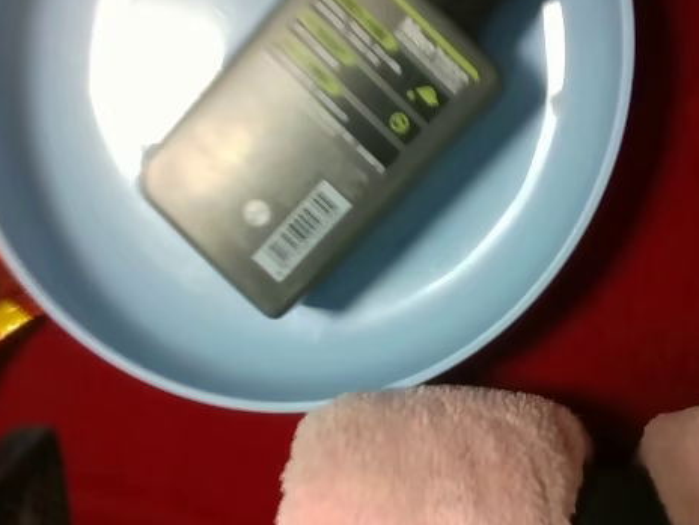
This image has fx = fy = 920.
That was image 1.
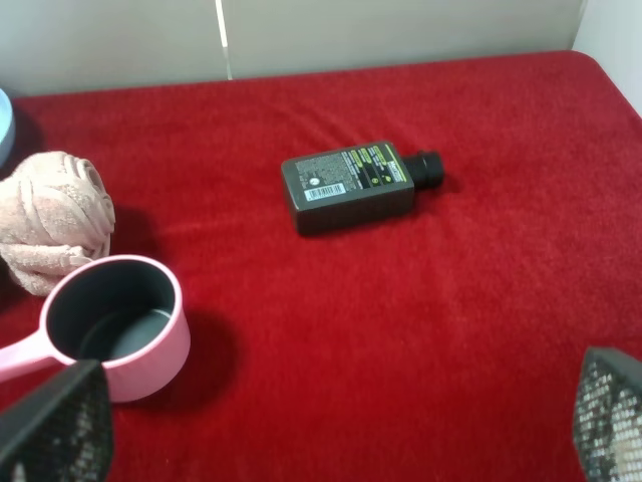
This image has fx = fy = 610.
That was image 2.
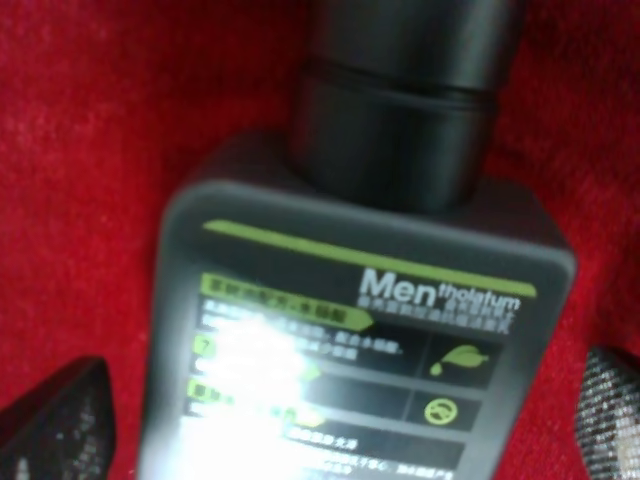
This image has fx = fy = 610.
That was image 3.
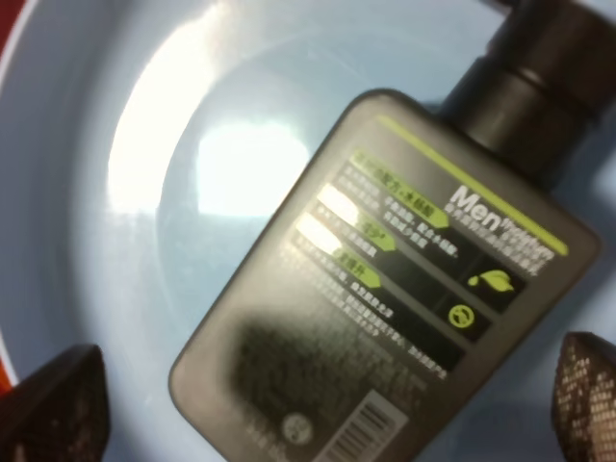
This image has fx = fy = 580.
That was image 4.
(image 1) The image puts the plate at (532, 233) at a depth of 28 cm.
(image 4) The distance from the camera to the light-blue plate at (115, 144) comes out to 19 cm.
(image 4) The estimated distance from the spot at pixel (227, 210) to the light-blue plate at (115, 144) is 4 cm.
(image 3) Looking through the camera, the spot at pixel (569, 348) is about 13 cm away.
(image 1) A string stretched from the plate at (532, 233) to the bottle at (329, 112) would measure 8 cm.
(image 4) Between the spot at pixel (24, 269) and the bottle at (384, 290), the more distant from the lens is the spot at pixel (24, 269).
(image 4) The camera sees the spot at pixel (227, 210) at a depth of 18 cm.
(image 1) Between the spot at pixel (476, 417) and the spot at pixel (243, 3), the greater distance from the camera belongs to the spot at pixel (243, 3).
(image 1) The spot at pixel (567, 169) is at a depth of 28 cm.
